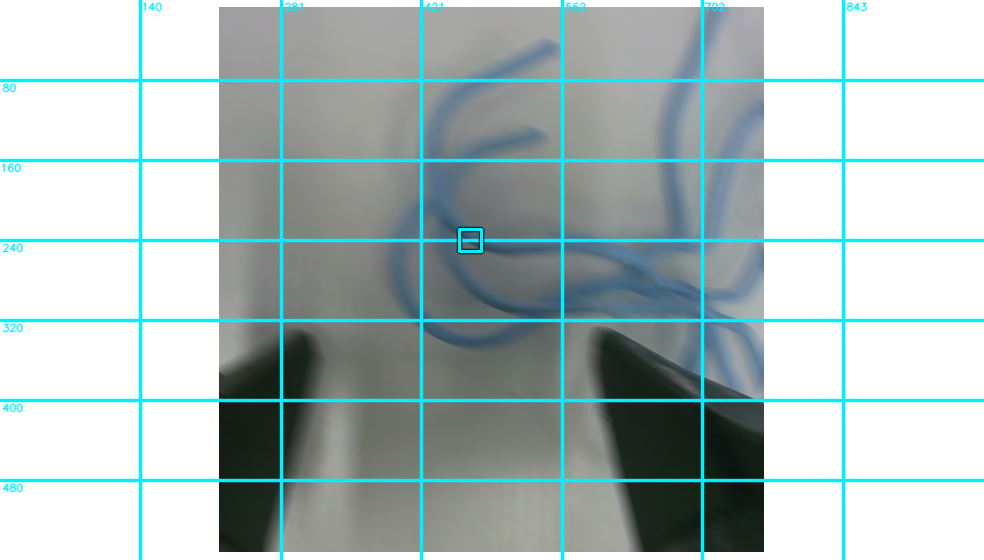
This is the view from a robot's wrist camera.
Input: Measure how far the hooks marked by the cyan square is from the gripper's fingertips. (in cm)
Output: 4 centimetres
